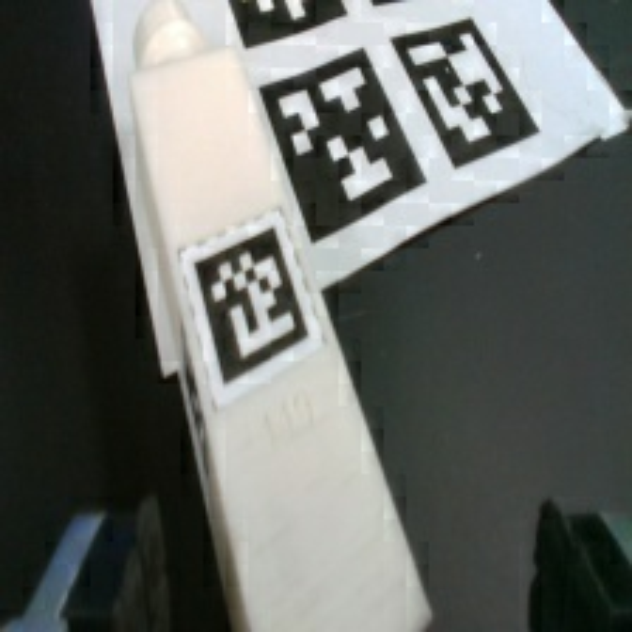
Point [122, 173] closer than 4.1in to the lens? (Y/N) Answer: N
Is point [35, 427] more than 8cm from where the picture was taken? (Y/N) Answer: Y
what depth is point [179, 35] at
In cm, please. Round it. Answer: about 13cm
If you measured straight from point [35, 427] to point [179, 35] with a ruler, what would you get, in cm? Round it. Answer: about 7cm
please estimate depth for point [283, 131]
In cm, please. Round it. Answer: about 17cm
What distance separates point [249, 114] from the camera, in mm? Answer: about 121mm
